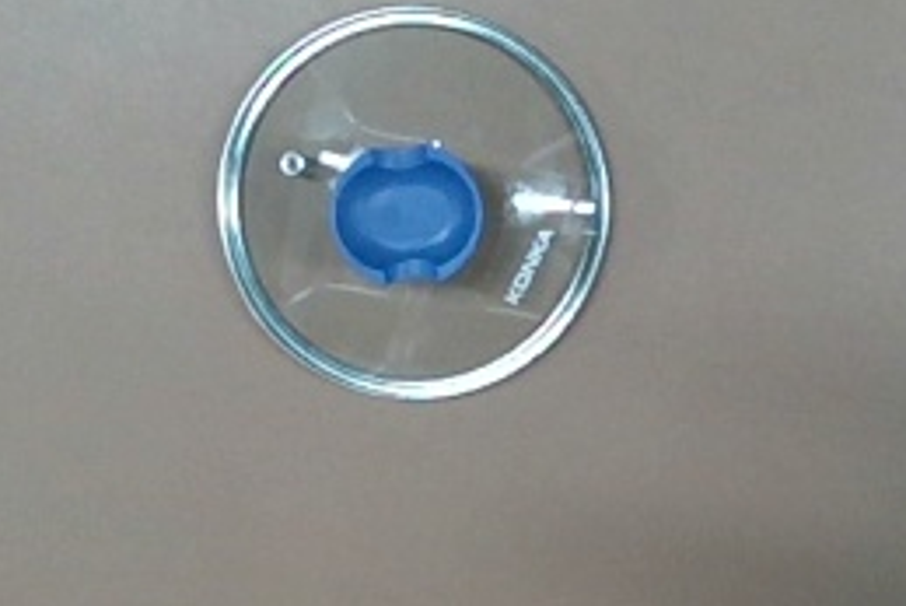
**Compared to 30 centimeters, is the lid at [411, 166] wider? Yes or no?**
no

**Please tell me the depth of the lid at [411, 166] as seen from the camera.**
55.0 centimeters

